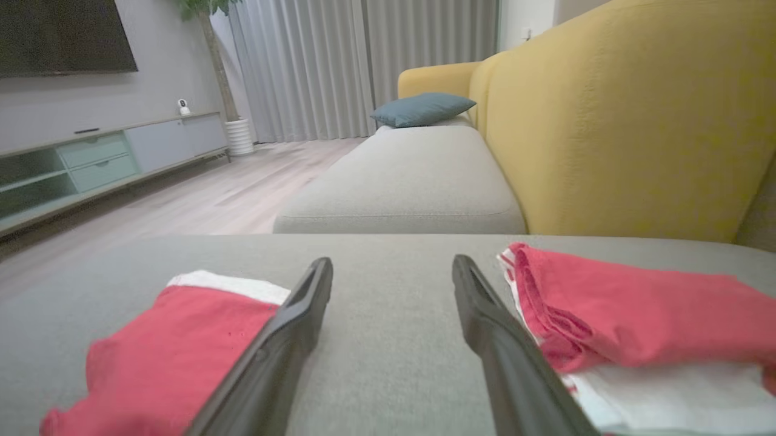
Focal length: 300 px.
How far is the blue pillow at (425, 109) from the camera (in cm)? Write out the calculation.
True size ≈ 53.6 cm
Edges: (377, 120), (470, 99)
Size in the image = √((470 - 377)² + (120 - 99)²) = 95 px
Distance = focal length × true size / size in the image = 300 × 53.6 / 95 = 169.3 cm
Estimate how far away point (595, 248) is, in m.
0.37
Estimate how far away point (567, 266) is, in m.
0.23
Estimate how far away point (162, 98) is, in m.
2.61
